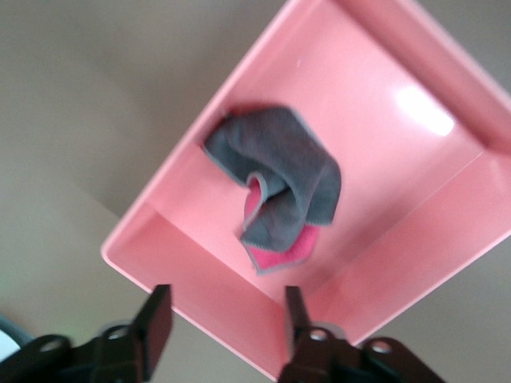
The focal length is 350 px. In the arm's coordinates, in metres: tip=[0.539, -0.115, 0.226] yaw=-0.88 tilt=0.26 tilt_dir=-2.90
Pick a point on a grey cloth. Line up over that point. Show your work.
Grey cloth: pixel (267, 146)
Going straight down, the gripper lands at: (259, 185)
Error right in the image ≈ 0.006 m
Error up in the image ≈ 0.030 m
Image right, in the arm's axes = (cos(yaw), sin(yaw)) = (cos(-0.88), sin(-0.88)) = (0.637, -0.771)
Image up, in the arm's axes = (-sin(yaw), cos(yaw)) = (0.771, 0.637)
Move = error right × image right + error up × image up = 0.006 × (0.637, -0.771) + 0.030 × (0.771, 0.637) = (0.027, 0.014) m
Goal = tip + move = (0.539, -0.115) + (0.027, 0.014) = (0.566, -0.101) m
Length of the move = √(0.027² + 0.014²) = 0.030 m
Lined up already (within 0.02 m)? 0.030 ≥ 0.02, so no
